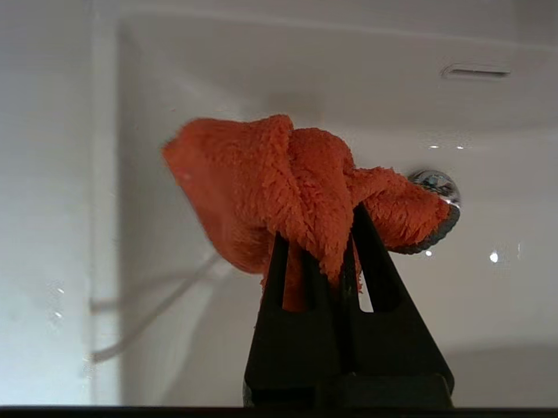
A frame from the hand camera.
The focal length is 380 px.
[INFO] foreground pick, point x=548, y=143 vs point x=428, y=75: Point x=428, y=75
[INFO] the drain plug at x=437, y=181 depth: 40.6 centimetres
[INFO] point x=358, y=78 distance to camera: 35.1 centimetres
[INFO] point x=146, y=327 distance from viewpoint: 26.7 centimetres
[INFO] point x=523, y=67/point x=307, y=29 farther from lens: Point x=523, y=67
